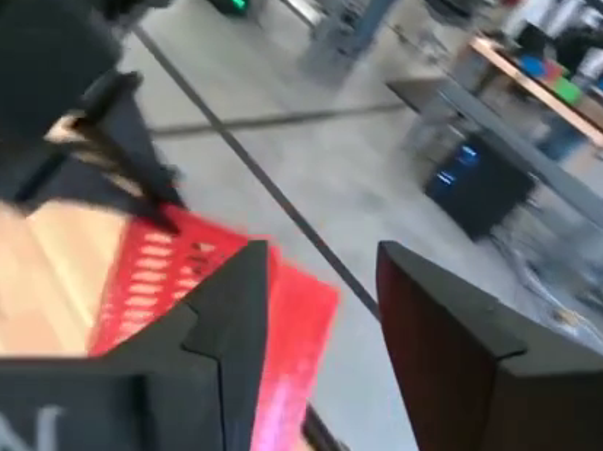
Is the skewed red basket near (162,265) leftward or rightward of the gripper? Left
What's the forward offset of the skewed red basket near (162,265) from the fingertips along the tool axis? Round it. Approx. 0.12 meters
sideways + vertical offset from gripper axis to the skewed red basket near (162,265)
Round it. Left 0.07 meters / down 0.06 meters
